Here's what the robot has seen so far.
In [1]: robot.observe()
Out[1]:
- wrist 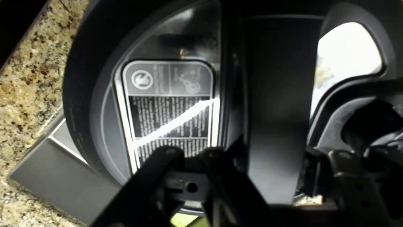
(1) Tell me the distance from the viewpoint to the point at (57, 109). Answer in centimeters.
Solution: 43.8 cm
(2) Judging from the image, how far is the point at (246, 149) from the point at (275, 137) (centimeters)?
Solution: 1.4 cm
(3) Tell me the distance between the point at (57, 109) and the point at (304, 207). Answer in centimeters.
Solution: 42.5 cm
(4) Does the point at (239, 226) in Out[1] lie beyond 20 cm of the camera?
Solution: No
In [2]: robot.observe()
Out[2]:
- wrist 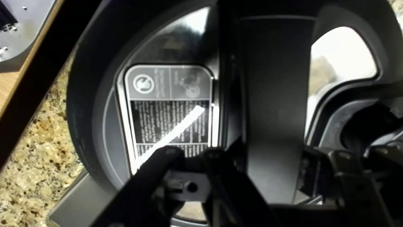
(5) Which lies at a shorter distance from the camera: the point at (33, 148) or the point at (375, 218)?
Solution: The point at (375, 218)
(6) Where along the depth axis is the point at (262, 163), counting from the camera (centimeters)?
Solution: 13.4 cm
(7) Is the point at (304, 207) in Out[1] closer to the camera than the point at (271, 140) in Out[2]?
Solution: Yes
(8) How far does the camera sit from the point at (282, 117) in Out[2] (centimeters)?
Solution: 13.5 cm
